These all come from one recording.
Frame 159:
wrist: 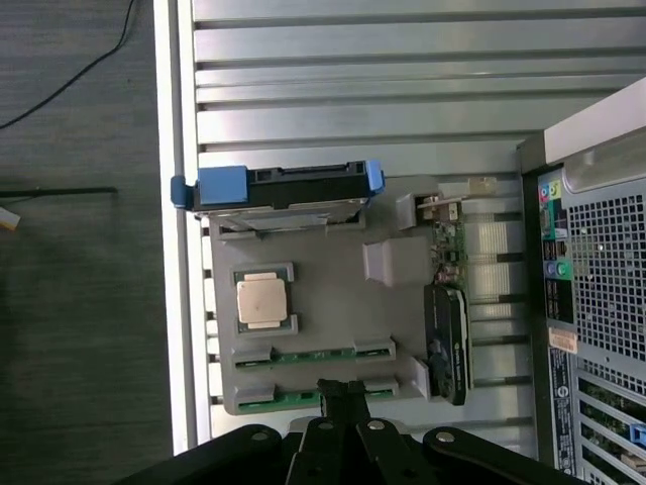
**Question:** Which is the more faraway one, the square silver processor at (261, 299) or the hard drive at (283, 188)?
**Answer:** The square silver processor.

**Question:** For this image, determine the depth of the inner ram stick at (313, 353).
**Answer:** About 362 mm.

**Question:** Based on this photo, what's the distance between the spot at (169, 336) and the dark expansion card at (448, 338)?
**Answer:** About 253 mm.

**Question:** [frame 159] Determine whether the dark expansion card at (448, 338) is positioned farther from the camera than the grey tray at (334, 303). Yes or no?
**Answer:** No.

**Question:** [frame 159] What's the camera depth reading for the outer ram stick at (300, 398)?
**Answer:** About 354 mm.

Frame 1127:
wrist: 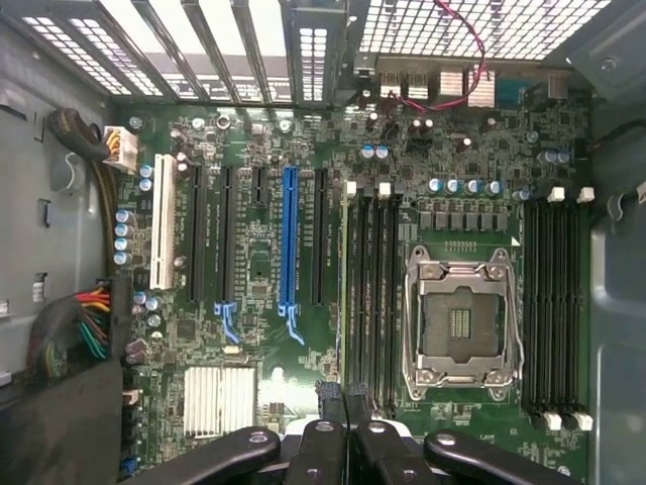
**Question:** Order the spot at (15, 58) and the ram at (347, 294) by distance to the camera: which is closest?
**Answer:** The spot at (15, 58).

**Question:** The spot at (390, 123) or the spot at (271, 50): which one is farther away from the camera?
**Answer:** The spot at (390, 123).

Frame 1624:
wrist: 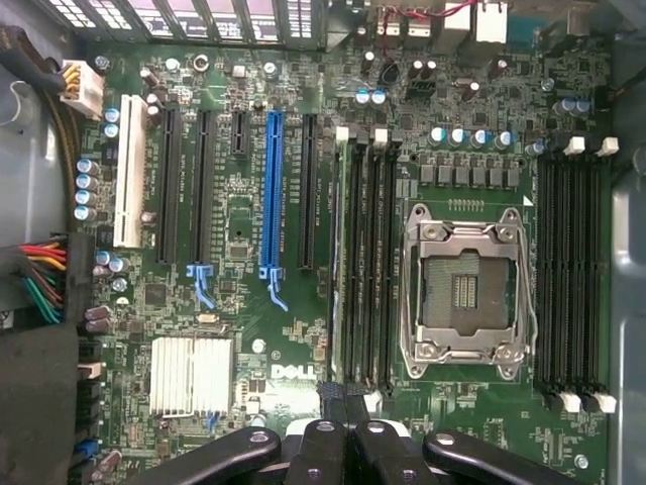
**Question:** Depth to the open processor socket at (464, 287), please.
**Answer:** About 238 mm.

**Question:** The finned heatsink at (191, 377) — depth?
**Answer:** About 225 mm.

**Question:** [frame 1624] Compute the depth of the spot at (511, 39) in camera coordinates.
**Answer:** About 238 mm.

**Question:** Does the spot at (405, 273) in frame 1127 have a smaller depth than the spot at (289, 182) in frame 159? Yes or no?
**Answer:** No.

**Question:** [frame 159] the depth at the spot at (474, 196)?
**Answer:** About 264 mm.

